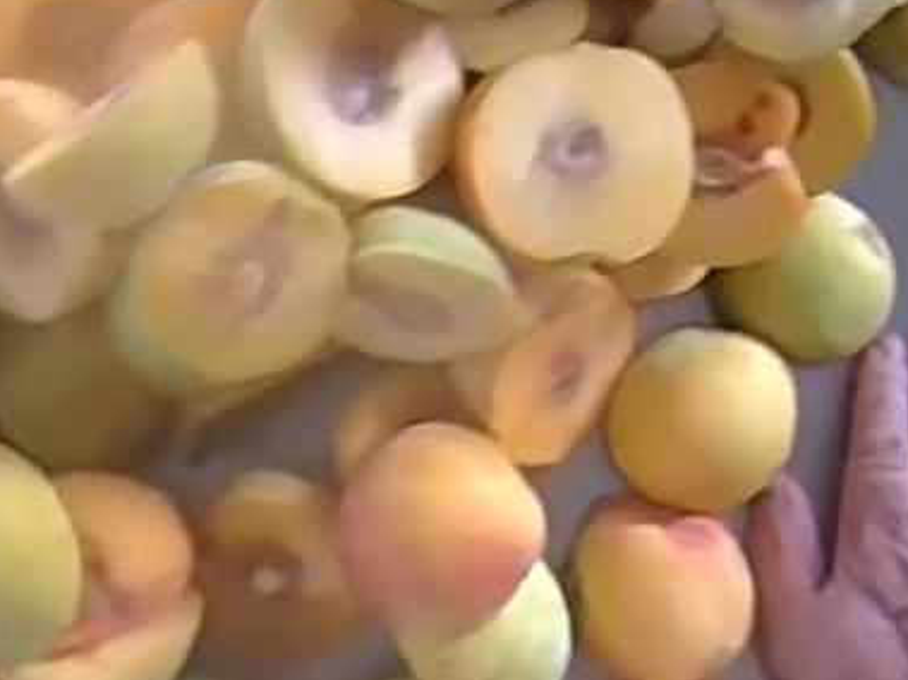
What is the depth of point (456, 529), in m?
0.375
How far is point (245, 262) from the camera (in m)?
0.355
